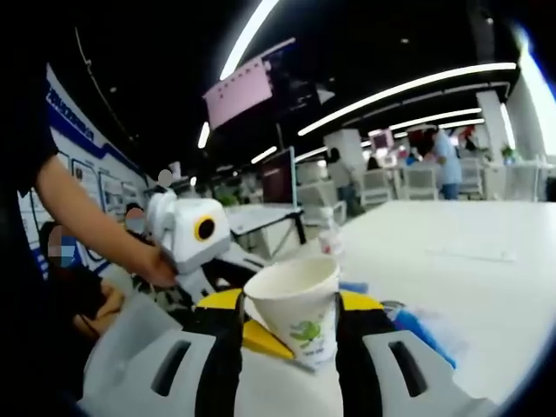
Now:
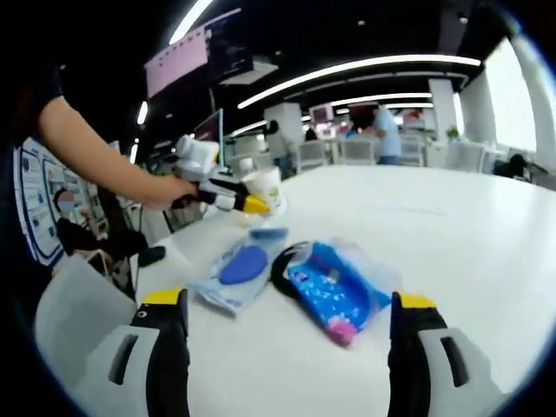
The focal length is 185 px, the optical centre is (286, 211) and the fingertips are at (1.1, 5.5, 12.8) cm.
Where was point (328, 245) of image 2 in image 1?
[413, 314]
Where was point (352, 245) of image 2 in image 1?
[434, 314]
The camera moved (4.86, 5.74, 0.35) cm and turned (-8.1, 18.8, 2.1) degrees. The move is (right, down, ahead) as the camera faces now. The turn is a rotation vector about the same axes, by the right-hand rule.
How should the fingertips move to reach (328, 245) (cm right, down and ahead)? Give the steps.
Match in image 1: (413, 314)
Lens distortion: too large to triangulate
Depth ≈ 22.5 cm
Right of the camera ≈ 5.4 cm
Down from the camera ≈ 4.3 cm
From the fingertips = (right, down, depth) - fingertips = (5.4, 4.3, 22.5) - (1.1, 5.5, 12.8) = (4.3, -1.2, 9.7) cm
Between the fingers? no
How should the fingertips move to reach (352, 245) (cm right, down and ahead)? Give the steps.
Match in image 1: (434, 314)
Lens distortion: too large to triangulate
Depth ≈ 21.6 cm
Right of the camera ≈ 8.2 cm
Down from the camera ≈ 4.2 cm
From the fingertips = (right, down, depth) - fingertips = (8.2, 4.2, 21.6) - (1.1, 5.5, 12.8) = (7.1, -1.3, 8.8) cm
Between the fingers? no
